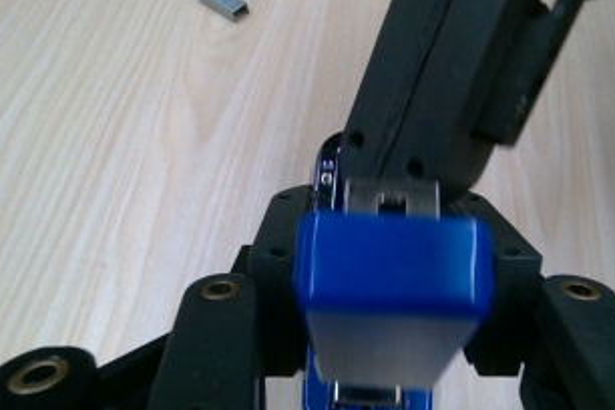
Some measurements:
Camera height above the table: 181 millimeters.
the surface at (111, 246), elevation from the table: 0 millimeters.
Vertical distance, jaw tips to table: 78 millimeters.
